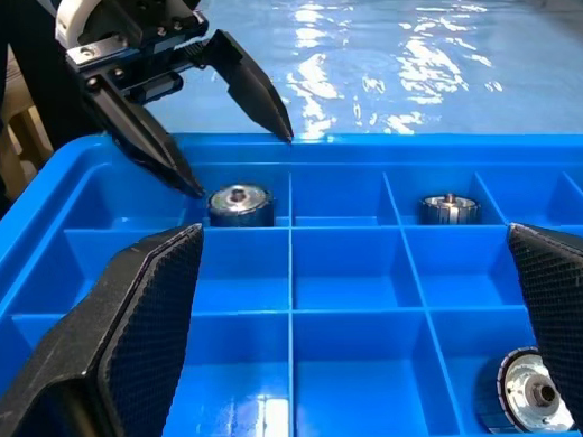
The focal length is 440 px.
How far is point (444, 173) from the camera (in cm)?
25.0
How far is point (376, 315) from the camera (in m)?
0.178
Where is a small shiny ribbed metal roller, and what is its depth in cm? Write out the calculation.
Pixel: (450, 207)
Edges: (420, 209), (478, 208)
Size in pixels = sqrt((478 - 420)^2 + (209 - 208)^2) = 58 px
True size: about 3.1 cm
Depth = focal length * true size / size in pixels = 440 * 3.1 / 58 = 23.5 cm
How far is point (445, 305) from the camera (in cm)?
21.7
